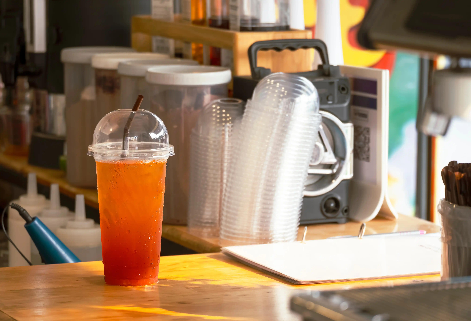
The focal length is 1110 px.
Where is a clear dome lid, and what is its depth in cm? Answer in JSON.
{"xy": [134, 138], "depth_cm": 125.9}
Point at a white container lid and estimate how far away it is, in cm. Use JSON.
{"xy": [188, 75], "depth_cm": 158.5}
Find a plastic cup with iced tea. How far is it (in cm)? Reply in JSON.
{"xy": [131, 194], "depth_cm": 124.2}
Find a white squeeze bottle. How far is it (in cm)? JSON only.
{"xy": [19, 223], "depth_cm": 174.0}
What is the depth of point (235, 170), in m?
1.472
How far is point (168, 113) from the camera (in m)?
1.617
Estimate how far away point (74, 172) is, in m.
1.900
